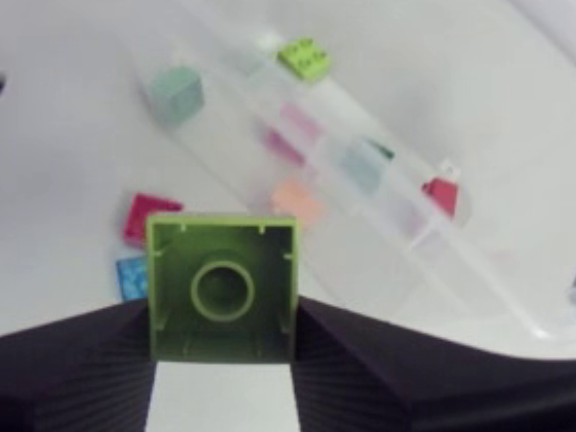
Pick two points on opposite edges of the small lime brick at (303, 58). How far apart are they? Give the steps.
Physical span: about 4.1 cm
Opposite edges: (285, 41), (322, 77)
Apparent span = sqrt((322 - 285)^2 + (77 - 41)^2) = 52 px
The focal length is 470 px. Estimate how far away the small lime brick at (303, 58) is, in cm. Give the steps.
Depth = focal length * physical span / apparent span = 470 * 4.1 / 52 = 37.1 cm
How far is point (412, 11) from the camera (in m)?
0.276
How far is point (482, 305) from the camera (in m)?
0.128
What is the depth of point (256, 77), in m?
0.155
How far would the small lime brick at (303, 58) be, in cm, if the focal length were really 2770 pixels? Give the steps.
Depth = focal length * physical span / apparent span = 2770 * 4.1 / 52 = 218.4 cm
